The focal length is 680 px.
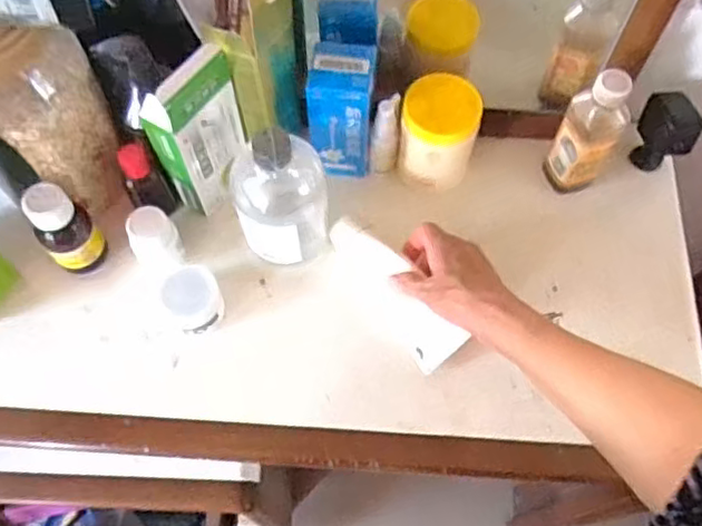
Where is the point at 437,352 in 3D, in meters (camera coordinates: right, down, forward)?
(0.075, 0.078, 0.587)

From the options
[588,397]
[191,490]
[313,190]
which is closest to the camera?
[588,397]

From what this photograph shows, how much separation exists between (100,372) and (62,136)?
207 millimetres

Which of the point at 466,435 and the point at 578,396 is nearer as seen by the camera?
the point at 578,396

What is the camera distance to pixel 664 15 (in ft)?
1.770

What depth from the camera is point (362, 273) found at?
24.04 inches

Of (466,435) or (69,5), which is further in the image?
(466,435)

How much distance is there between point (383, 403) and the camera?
58.2 cm

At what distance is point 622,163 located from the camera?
27.15 inches

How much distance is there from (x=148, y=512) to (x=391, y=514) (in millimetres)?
592

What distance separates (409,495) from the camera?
124.9cm

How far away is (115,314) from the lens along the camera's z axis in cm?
61.5

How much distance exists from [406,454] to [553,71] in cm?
40.2

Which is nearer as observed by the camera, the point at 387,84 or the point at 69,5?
the point at 69,5

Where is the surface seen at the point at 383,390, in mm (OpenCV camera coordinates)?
(28, 110, 585)

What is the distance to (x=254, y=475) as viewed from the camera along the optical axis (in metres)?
0.713

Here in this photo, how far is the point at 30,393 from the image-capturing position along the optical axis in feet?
1.960

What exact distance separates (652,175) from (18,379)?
2.084ft

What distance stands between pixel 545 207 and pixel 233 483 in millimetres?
424

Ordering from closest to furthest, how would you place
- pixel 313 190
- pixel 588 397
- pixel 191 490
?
1. pixel 588 397
2. pixel 313 190
3. pixel 191 490

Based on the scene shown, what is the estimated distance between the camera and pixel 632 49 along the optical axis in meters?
0.574

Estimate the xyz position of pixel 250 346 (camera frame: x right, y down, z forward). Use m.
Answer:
(-0.091, 0.075, 0.611)

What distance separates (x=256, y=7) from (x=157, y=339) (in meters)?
0.300
